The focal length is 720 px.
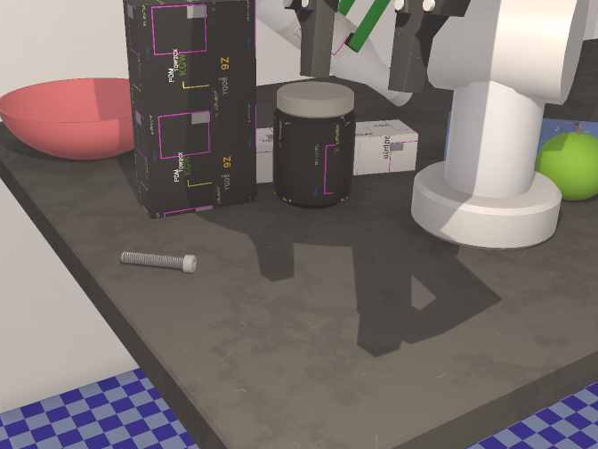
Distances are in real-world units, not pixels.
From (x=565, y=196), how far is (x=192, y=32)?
1.142 feet

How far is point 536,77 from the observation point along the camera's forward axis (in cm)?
50.5

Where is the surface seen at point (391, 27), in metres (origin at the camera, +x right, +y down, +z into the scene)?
(0.189, -0.406, 1.486)

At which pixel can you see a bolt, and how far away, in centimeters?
(161, 260), 51.2 centimeters

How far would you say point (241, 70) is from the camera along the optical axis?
0.578 metres

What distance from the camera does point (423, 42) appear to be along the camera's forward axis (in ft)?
0.879

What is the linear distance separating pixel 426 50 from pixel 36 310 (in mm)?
1152

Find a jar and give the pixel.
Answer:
(313, 144)

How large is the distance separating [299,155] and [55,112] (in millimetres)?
336

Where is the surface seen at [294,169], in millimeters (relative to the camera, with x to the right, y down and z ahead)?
(-4, -46, 604)

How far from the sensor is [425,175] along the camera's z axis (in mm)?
601

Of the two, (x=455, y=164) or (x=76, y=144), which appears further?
(x=76, y=144)

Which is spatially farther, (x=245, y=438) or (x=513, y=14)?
(x=513, y=14)

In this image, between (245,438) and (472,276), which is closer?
(245,438)

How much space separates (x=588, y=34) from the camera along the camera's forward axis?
184.6 cm

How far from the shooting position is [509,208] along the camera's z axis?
542 mm

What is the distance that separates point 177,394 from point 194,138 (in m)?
0.243

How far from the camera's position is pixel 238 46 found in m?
0.569

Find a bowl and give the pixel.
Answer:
(72, 108)

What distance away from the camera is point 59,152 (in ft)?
2.255
